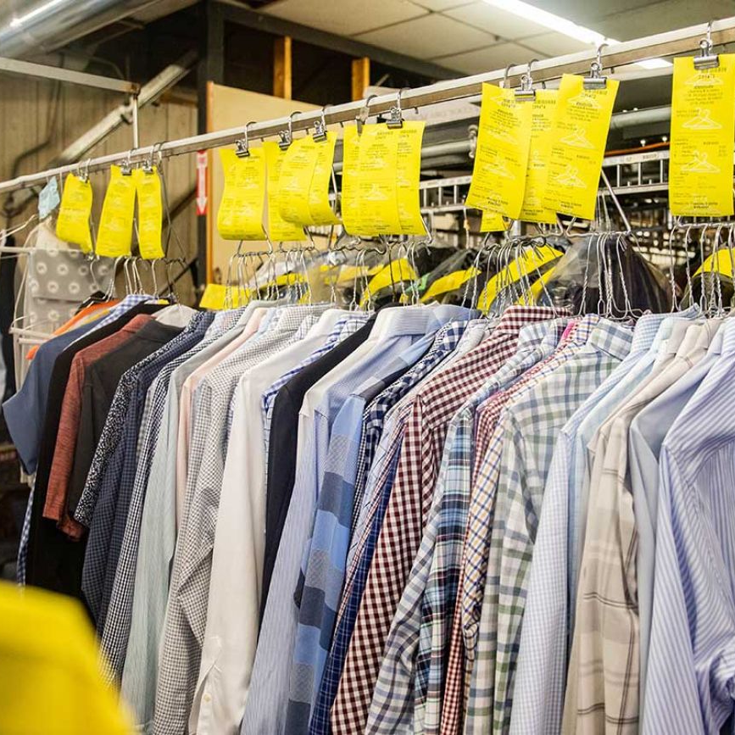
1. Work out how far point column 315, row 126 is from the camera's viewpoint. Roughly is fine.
About 2.8 m
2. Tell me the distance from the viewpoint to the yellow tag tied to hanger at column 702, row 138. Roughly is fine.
About 2.0 m
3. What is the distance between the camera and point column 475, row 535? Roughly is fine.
About 2.0 m
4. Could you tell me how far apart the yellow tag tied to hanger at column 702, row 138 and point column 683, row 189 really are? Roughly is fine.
About 0.1 m
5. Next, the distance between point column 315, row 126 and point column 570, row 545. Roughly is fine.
About 1.3 m
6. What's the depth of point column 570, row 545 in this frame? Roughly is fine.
About 2.0 m
